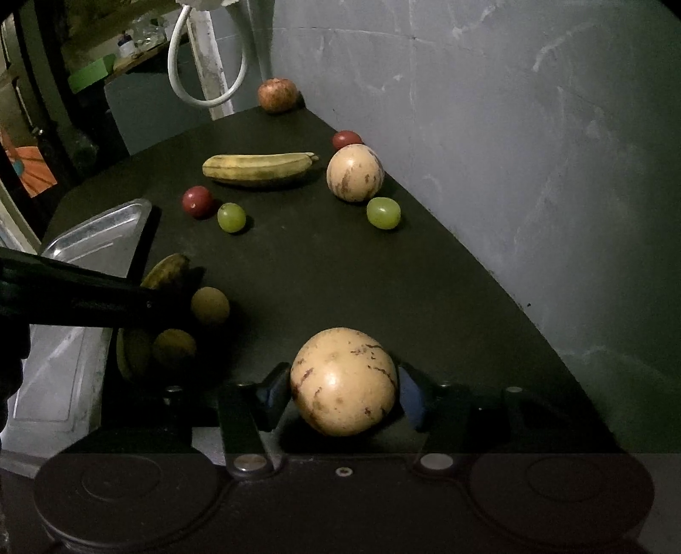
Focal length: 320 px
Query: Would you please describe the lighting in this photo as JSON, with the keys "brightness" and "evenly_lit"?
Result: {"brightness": "dim", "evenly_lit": false}
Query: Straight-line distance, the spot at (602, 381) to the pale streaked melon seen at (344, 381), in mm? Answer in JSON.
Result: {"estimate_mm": 160}
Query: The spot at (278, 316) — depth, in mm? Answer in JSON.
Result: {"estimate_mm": 208}
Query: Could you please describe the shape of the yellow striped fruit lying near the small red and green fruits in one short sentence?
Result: It is long and slightly curved, with tapered ends.
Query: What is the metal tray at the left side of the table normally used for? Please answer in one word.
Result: Holding
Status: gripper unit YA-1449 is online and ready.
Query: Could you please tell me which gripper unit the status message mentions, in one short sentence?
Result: The status message mentions gripper unit YA-1449.
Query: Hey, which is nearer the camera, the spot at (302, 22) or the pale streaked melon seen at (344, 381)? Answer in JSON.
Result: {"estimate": "pale streaked melon seen at (344, 381)"}
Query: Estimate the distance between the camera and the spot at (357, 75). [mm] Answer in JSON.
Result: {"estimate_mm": 270}
